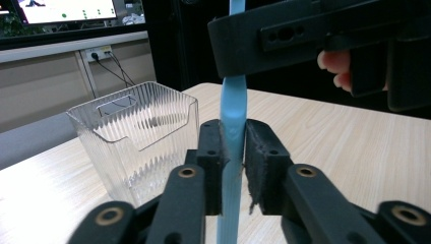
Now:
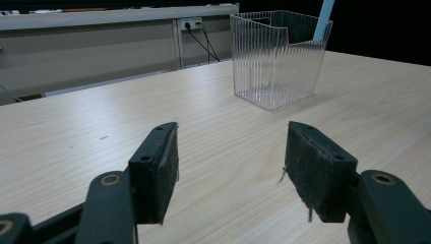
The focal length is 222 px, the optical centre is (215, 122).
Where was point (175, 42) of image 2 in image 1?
[83, 75]
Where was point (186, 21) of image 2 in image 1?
[92, 52]
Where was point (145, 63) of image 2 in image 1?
[49, 104]
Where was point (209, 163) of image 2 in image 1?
out of view
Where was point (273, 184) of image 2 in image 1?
out of view
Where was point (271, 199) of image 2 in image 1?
out of view
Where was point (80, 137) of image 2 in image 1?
out of view
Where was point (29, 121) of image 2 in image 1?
out of view
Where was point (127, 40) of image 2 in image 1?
[17, 82]
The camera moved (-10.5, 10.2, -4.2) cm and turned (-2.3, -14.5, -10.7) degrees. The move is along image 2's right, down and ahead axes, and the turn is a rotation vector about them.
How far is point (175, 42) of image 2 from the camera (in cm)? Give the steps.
In image 1: (83, 75)
Lens distortion: small
With the camera's turn undone = (83, 75) rotated by (2.3, 14.5, 10.7) degrees = (159, 54)
Disparity in x = 159 - 175 = -16 px
Pixels from centre = 159 - 215 = -56 px
Depth = (focal length * move right - pixels from centre * move ahead) / disparity = (222 * (-10.5) - (-56) * (-4.2)) / (-16) = (-2331 - 235.2) / (-16) = -2566.2 / (-16) = 160.4 cm
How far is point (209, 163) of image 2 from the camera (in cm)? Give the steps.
In image 1: out of view, so can't triangulate
Depth by eye ≈ 20.7 cm
